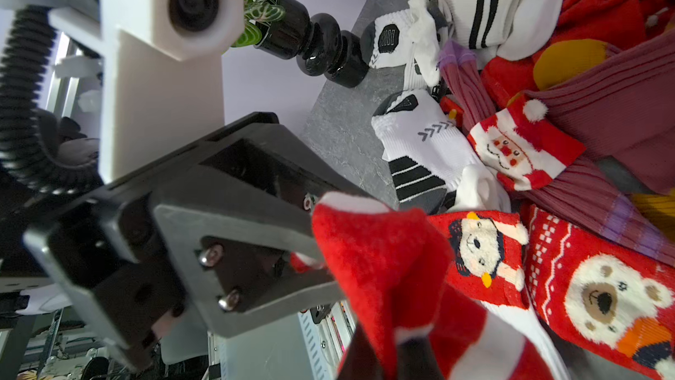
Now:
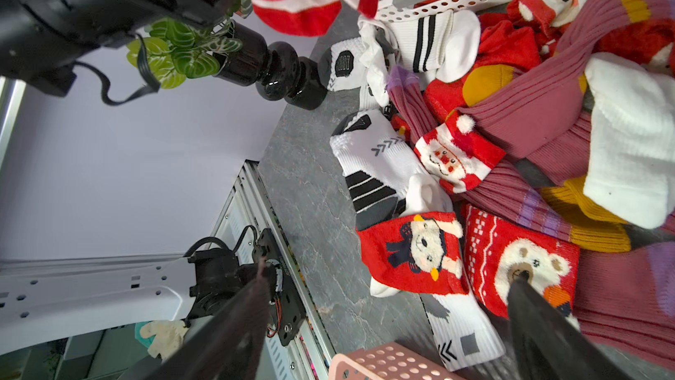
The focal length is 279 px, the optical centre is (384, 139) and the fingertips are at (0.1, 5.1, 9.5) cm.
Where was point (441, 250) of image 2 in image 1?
[497, 254]
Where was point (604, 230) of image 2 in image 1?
out of view
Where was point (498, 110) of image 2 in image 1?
[582, 95]
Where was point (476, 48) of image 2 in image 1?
[554, 20]
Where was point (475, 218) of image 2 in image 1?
[542, 222]
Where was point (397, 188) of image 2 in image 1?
[446, 178]
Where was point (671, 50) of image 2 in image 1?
out of view
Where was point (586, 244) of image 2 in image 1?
out of view
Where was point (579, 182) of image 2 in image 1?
out of view
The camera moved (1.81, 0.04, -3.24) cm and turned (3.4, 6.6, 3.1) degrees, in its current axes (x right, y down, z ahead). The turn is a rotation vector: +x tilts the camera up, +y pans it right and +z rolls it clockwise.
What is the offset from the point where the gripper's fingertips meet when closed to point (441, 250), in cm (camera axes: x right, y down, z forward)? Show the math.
Same point in image 1: (497, 254)
Lens distortion: small
Corrected for the turn = (497, 254) rotated by (-3.4, -6.6, -3.1) degrees = (470, 263)
Disparity in x = 470 - 441 = 29 px
Pixels from centre = 470 - 384 = 86 px
Depth = (focal length * move right - pixels from centre * move ahead) / disparity = (279 * 1.81 - 86 * (-3.24)) / 29 = (504.99 - (-278.64)) / 29 = 783.63 / 29 = 27.0 cm
Right of the camera: about 5.5 cm
Down from the camera: about 10.0 cm
Offset = (right, down, depth) - fingertips = (5.5, 10.0, 27.0) - (0.1, 5.1, 9.5) = (5.4, 4.9, 17.5) cm
Between the fingers? no
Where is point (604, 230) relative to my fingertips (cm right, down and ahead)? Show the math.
Same point in image 1: out of view, so can't triangulate
Estimated depth: about 21.7 cm
Right of the camera: about 17.1 cm
Down from the camera: about 6.6 cm
Offset = (right, down, depth) - fingertips = (17.1, 6.6, 21.7) - (0.1, 5.1, 9.5) = (17.0, 1.5, 12.2) cm
Between the fingers? no
